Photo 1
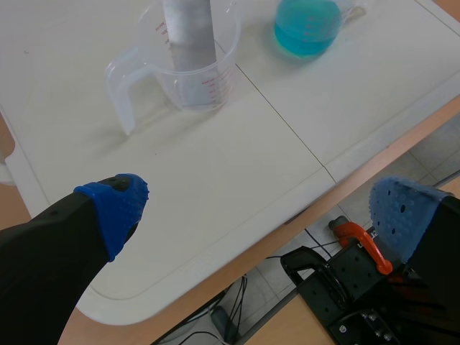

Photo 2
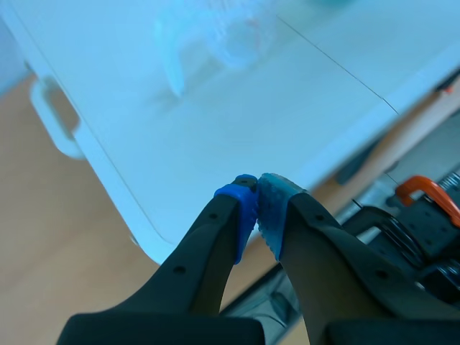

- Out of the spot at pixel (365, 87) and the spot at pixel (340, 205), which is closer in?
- I'd say the spot at pixel (365, 87).
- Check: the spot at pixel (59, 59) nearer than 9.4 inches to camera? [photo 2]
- no
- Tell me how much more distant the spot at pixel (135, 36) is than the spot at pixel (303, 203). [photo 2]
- 9.7 inches farther.
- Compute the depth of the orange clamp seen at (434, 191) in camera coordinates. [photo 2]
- It's 16.5 inches away.
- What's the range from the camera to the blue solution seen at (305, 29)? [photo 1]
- Close to 11.8 inches.
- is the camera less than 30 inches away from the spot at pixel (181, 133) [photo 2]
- yes
